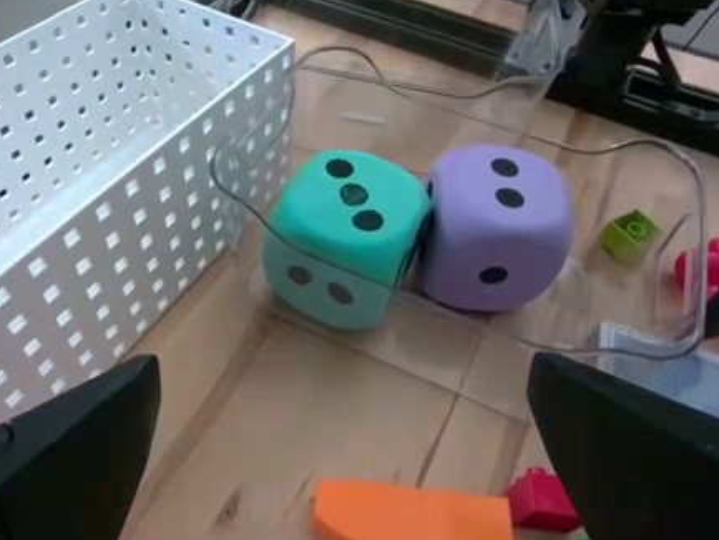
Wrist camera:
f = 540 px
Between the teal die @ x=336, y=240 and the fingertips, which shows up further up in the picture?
the teal die @ x=336, y=240
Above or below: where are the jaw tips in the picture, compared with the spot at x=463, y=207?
below
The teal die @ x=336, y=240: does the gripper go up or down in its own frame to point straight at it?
down
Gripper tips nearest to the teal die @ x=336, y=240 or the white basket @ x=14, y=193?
the teal die
